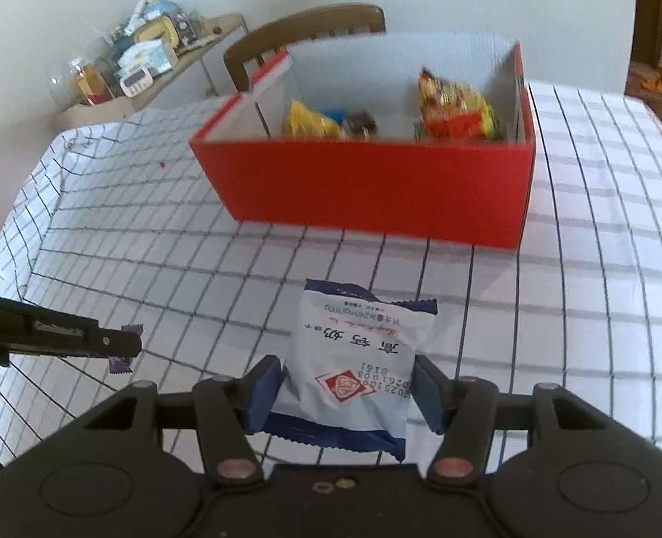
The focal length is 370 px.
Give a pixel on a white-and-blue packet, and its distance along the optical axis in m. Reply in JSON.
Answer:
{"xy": [357, 370], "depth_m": 0.136}

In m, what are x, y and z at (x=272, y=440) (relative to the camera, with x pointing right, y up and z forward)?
(-0.041, -0.118, 0.233)

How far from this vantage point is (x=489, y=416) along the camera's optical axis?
71mm

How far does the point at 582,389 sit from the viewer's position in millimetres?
195

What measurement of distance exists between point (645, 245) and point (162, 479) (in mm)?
369

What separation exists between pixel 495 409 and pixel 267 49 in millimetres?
1036

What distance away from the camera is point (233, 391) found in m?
0.095

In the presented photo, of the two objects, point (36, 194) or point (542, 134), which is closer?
point (542, 134)

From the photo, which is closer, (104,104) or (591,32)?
(104,104)

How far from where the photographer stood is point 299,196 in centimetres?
31.0

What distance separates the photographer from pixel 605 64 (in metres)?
0.807

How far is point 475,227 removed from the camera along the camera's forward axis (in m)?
0.268

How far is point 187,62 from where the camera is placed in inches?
32.62

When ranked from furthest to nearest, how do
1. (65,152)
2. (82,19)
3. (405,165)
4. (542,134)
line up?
(82,19), (65,152), (542,134), (405,165)

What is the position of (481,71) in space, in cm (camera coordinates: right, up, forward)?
(16.4, 22.2, 34.3)

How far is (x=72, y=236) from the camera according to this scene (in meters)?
0.481

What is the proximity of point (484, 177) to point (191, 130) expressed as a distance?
516 mm

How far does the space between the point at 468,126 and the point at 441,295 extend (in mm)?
144

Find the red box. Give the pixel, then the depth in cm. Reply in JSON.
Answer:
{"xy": [369, 187], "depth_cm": 27.0}
